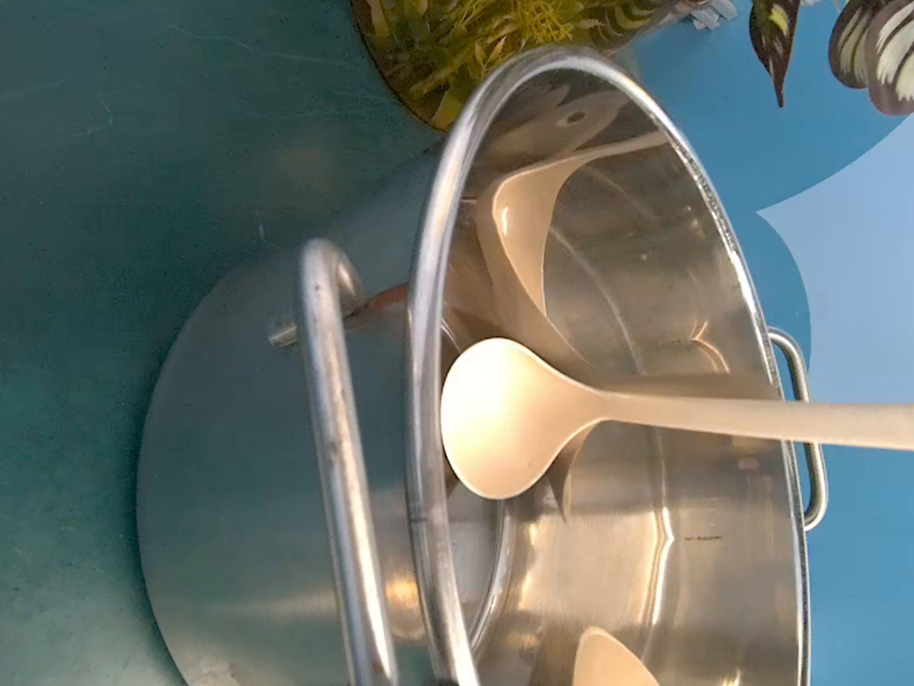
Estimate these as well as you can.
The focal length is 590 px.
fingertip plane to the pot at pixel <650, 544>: 17.4 cm.
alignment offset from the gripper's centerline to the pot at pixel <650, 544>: 13.5 cm to the right; 14.9 cm down.
